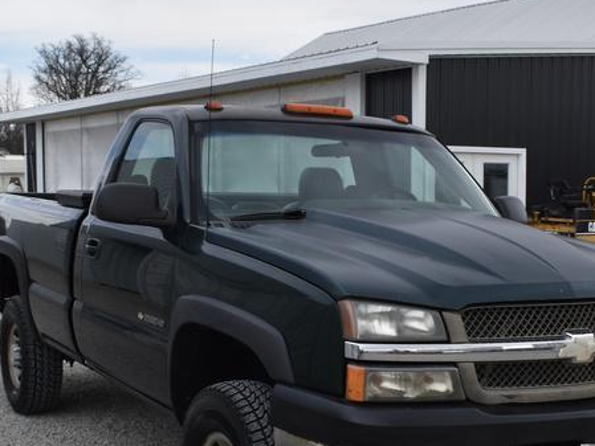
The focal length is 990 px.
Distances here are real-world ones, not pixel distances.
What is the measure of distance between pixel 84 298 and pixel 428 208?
6.39 ft

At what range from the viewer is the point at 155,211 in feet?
14.4

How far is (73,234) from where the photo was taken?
5.62 metres

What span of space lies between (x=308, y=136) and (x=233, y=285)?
130cm

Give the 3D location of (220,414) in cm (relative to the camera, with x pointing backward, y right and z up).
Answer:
(-374, -29, -73)

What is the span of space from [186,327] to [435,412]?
4.55ft

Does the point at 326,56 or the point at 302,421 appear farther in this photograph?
the point at 326,56

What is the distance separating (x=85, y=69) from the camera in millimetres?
62383

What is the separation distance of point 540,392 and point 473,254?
1.97 feet

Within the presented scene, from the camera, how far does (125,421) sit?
21.4 feet

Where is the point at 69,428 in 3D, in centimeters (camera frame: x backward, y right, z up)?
(-637, -144, -131)

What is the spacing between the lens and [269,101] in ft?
65.7

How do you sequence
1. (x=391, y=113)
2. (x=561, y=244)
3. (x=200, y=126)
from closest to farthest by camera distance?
(x=561, y=244)
(x=200, y=126)
(x=391, y=113)

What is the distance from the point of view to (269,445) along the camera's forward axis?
3520 mm

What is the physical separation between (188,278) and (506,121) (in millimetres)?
13352

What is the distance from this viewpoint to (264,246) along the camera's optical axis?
379 cm

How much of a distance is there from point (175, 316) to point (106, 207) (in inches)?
22.5

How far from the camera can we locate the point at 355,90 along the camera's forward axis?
57.4ft

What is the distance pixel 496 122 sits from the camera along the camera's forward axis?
54.7 ft

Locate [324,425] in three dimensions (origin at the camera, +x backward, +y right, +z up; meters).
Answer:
(-3.19, 0.09, -0.66)

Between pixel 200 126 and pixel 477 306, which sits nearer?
pixel 477 306

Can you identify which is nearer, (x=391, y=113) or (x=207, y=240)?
(x=207, y=240)

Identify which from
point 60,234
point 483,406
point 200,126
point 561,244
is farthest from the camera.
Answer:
point 60,234
